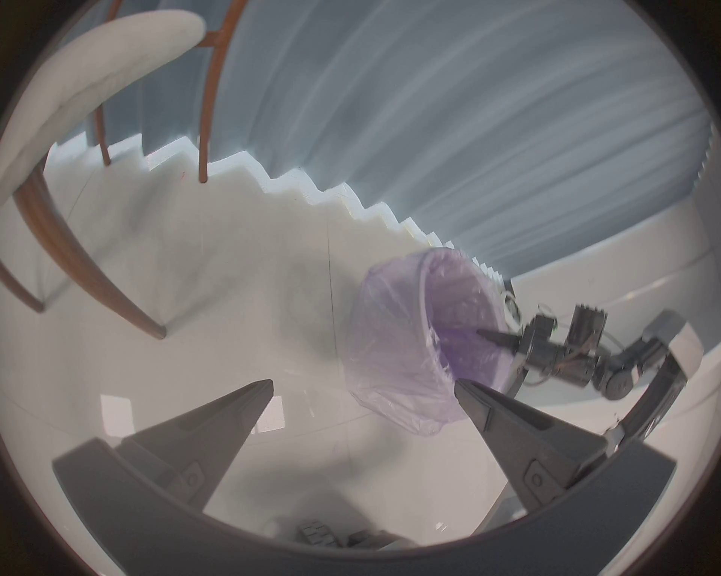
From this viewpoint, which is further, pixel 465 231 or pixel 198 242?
pixel 465 231

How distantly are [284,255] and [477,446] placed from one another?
4.580 feet

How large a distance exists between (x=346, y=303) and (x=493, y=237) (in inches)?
42.45

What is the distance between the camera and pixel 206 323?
0.354 meters

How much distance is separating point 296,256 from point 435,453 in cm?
92.6

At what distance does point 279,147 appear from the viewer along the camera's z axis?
0.432 metres

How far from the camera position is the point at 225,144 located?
40.4 cm

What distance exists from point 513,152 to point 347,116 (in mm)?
565

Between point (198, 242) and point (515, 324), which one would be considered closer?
point (198, 242)

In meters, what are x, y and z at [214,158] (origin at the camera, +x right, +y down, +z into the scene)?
(-0.426, -0.378, 0.412)

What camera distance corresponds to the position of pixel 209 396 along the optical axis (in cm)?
31.0

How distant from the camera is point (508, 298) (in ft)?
5.867

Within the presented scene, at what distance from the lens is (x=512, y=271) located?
68.46 inches

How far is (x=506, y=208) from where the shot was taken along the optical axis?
801mm

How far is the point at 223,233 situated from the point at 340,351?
45.5cm

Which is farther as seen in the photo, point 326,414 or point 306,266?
point 306,266

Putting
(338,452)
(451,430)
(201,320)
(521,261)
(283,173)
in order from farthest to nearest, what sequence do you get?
(521,261) → (451,430) → (283,173) → (338,452) → (201,320)

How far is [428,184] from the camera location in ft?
2.314

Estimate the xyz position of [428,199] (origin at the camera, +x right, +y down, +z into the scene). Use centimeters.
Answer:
(28.2, -37.2, 74.0)

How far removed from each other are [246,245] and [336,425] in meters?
0.534

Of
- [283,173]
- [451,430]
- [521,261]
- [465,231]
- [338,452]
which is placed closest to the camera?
[338,452]

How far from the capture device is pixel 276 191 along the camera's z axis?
56.1 centimetres

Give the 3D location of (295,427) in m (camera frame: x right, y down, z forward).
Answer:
(-0.157, 0.334, 0.392)
